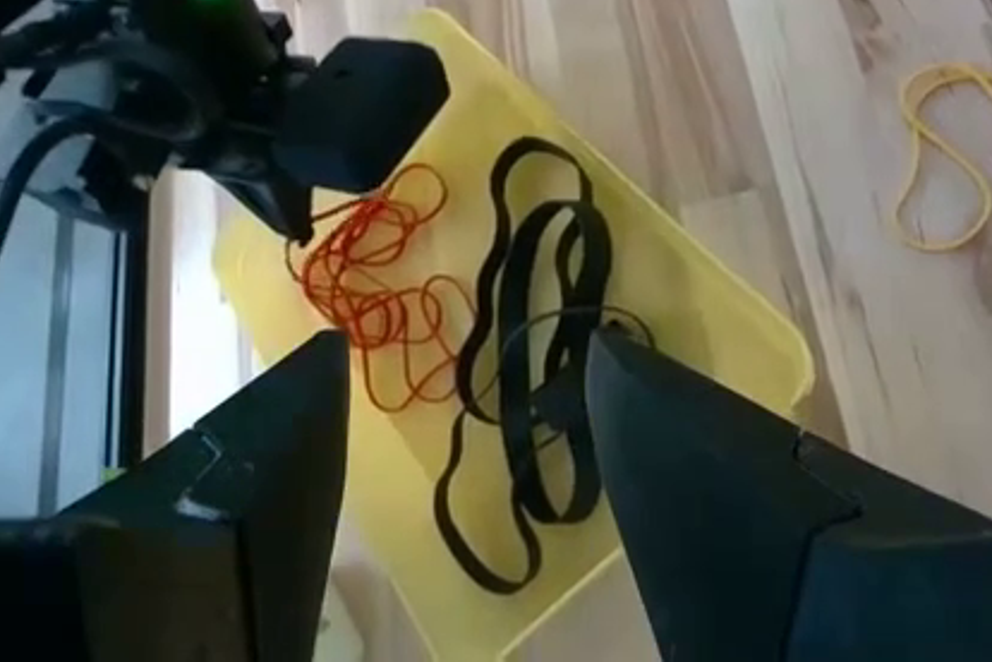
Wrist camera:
find the forward offset of the shallow translucent yellow plastic bin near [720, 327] from the fingertips along the approach axis
a) 4.4 centimeters
b) 9.6 centimeters
c) 21.0 centimeters
d) 2.0 centimeters
c)
Does the end effector have to travel left to line up with the shallow translucent yellow plastic bin?
a) Yes
b) No
b)
